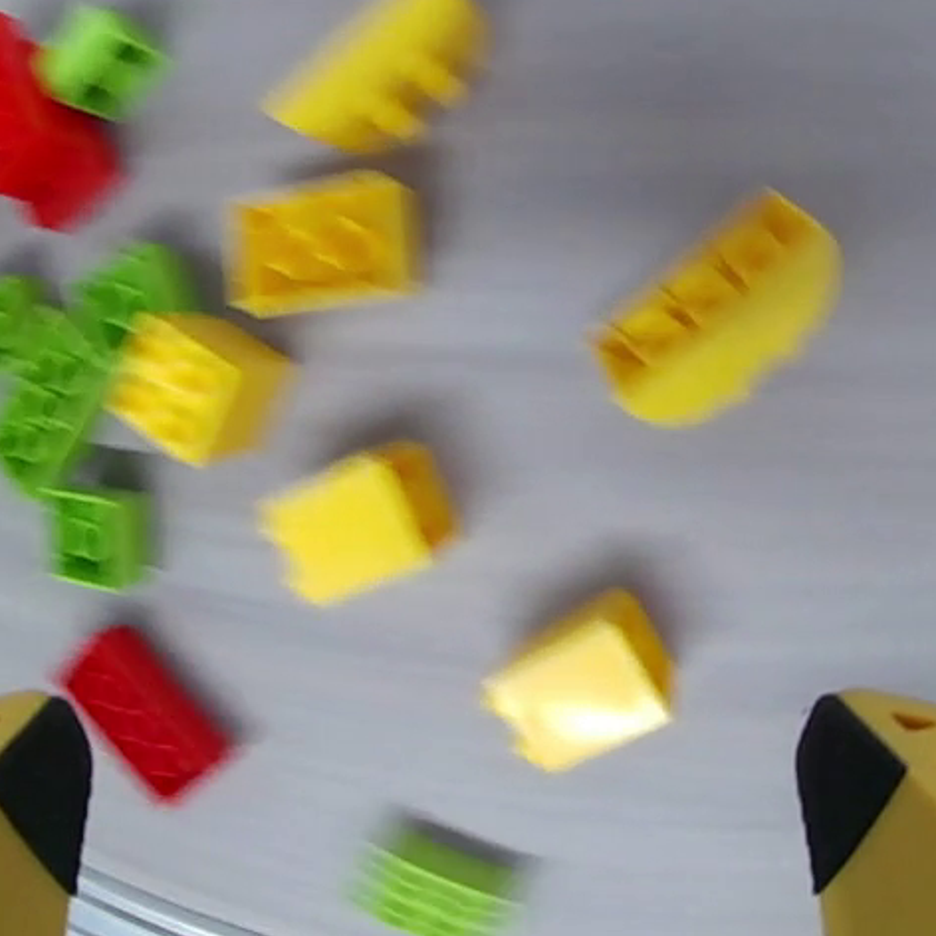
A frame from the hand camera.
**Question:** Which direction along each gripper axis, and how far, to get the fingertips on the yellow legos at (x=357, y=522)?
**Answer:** left: 2.9 cm, then down: 5.5 cm, then forward: 11.3 cm

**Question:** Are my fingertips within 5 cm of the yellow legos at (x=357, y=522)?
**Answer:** no

